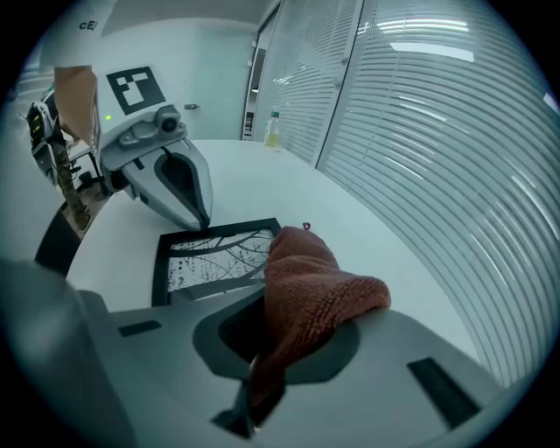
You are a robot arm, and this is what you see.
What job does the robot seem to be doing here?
Wiping a framed picture
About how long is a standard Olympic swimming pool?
50 metres
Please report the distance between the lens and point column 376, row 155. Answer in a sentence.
In camera coordinates, point column 376, row 155 has a depth of 29.4 centimeters.
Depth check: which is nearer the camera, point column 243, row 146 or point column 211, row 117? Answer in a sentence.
Checking point column 243, row 146 against point column 211, row 117, the one with less depth is point column 243, row 146.
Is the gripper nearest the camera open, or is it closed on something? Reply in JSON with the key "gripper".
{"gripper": "closed on something"}
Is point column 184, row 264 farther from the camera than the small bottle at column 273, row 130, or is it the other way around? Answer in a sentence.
As for point column 184, row 264 and the small bottle at column 273, row 130, the farther away is the small bottle at column 273, row 130.
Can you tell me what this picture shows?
A gripper in the foreground holds a reddish-brown cloth over a dark-framed picture on a white table, with a second gripper bearing a black-and-white marker nearby and window blinds to the right.
